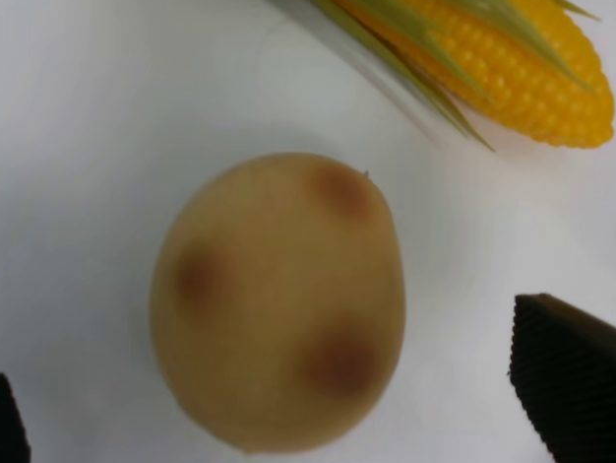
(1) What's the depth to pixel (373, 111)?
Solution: 17.0 cm
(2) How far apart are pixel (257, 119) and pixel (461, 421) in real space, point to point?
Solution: 9.9 cm
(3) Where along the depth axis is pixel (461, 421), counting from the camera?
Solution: 15.9 cm
